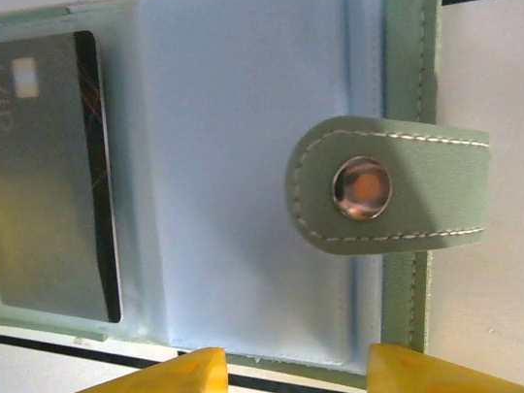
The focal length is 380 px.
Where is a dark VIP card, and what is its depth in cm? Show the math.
Location: (45, 198)
Endpoints: (32, 39), (54, 311)
Size in the image = √((54 - 32)² + (311 - 39)²) = 273 px
True size ≈ 8.4 cm
Depth = focal length × true size / size in the image = 380 × 8.4 / 273 = 11.7 cm
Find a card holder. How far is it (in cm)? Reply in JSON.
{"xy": [221, 79], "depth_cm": 9.4}
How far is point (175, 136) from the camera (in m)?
0.100
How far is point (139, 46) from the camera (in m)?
0.101
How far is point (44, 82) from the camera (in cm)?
11.1
